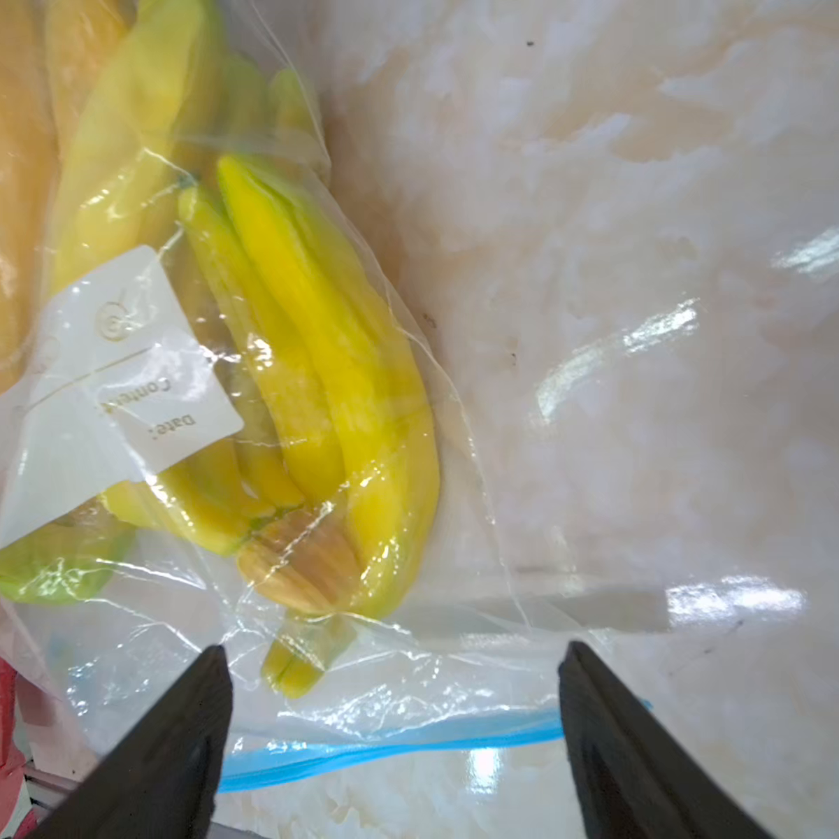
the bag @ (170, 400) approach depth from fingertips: 5.8 centimeters
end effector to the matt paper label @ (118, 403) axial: 5.8 centimeters
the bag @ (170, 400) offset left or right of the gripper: 6.4 centimeters to the left
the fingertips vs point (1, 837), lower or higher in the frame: higher
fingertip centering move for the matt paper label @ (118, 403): 7.9 centimeters to the left, 2.8 centimeters up
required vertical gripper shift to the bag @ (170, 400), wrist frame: 2.9 centimeters up
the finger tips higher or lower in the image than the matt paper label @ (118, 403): lower
